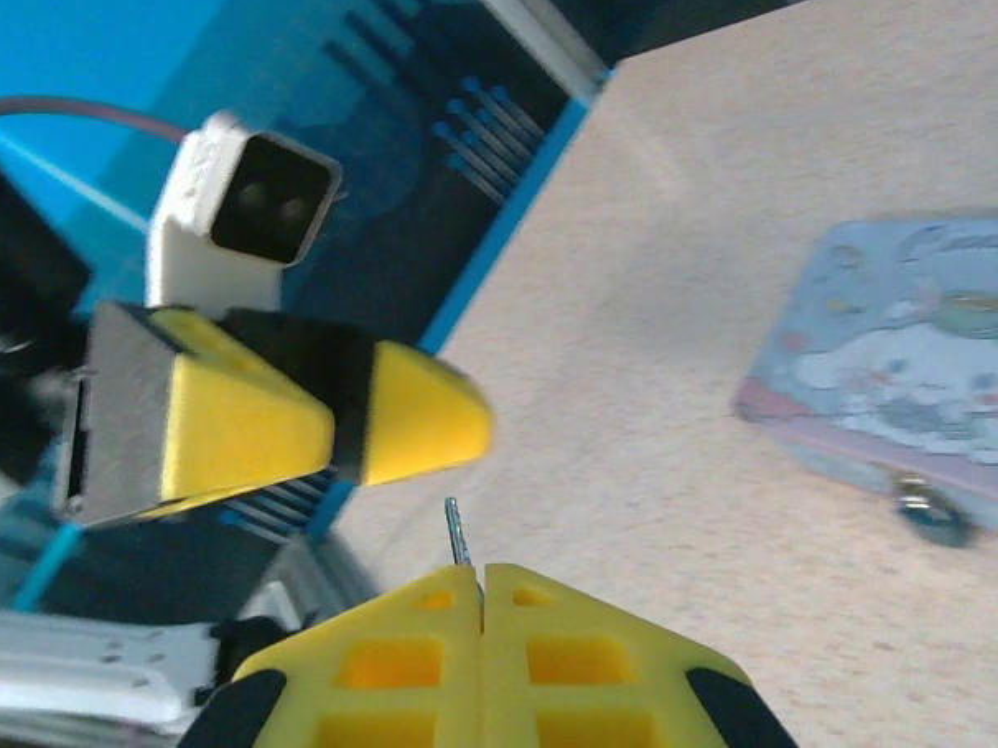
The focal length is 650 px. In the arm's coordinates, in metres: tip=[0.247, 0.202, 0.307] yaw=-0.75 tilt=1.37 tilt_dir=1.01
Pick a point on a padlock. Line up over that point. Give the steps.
Padlock: pixel (931, 513)
Spot straight below the gripper: below the image
Offset right in the image ≈ 0.033 m
Offset up in the image ≈ 0.124 m
Image right, in the arm's axes = (cos(yaw), sin(yaw)) = (cos(-0.75), sin(-0.75)) = (0.732, -0.682)
Image up, in the arm's axes = (-sin(yaw), cos(yaw)) = (0.682, 0.732)
Move = offset right × image right + offset up × image up = 0.033 × (0.732, -0.682) + 0.124 × (0.682, 0.732) = (0.109, 0.068) m
Goal = tip + move = (0.247, 0.202) + (0.109, 0.068) = (0.356, 0.270) m
Length of the move = √(0.109² + 0.068²) = 0.128 m
Already lined up (within 0.02 m)? 0.128 ≥ 0.02, so no
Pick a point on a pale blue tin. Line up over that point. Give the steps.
Pale blue tin: pixel (900, 378)
Spot straight below the gripper: below the image
Offset right in the image ≈ 0.056 m
Offset up in the image ≈ 0.166 m
Image right, in the arm's axes = (cos(yaw), sin(yaw)) = (cos(-0.75), sin(-0.75)) = (0.732, -0.682)
Image up, in the arm's axes = (-sin(yaw), cos(yaw)) = (0.682, 0.732)
Move = offset right × image right + offset up × image up = 0.056 × (0.732, -0.682) + 0.166 × (0.682, 0.732) = (0.154, 0.083) m
Goal = tip + move = (0.247, 0.202) + (0.154, 0.083) = (0.401, 0.285) m
Length of the move = √(0.154² + 0.083²) = 0.175 m
Already lined up (within 0.02 m)? 0.175 ≥ 0.02, so no
